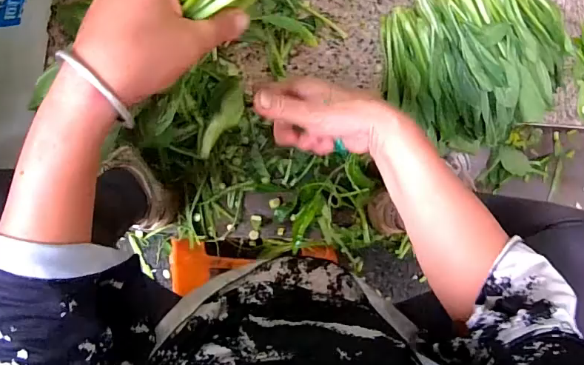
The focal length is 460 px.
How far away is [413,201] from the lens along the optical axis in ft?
1.270

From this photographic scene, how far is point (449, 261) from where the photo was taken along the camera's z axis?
371 mm

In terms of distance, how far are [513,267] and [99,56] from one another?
335 mm

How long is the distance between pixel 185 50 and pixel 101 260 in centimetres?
13.3

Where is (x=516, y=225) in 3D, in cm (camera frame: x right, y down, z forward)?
(27.7, 6.3, 52.2)

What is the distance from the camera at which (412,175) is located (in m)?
0.383

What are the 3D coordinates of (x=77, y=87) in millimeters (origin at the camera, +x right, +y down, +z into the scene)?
(-111, -44, 212)

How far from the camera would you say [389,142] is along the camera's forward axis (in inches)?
15.29

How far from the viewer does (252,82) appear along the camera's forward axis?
1.888 ft

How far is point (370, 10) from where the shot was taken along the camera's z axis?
1.893 ft

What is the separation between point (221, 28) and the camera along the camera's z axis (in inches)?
10.53

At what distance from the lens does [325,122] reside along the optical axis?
39.4 centimetres

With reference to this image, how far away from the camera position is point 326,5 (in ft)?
1.855

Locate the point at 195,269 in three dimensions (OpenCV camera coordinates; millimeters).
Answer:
(-158, 144, 727)

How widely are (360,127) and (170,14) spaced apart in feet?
0.674
